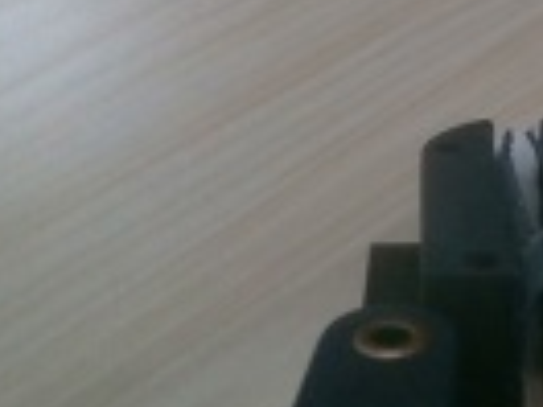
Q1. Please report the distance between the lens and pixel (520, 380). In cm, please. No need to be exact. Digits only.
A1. 7

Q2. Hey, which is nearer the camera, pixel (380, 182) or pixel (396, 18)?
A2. pixel (380, 182)

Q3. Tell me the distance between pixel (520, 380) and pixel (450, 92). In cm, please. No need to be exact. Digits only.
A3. 18

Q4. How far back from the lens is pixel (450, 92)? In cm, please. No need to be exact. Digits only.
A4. 25

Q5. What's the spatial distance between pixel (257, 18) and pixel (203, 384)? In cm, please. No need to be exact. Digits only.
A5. 12

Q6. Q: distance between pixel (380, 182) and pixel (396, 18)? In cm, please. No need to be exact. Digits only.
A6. 7

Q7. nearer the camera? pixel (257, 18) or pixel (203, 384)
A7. pixel (203, 384)

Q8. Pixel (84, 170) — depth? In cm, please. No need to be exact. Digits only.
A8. 23

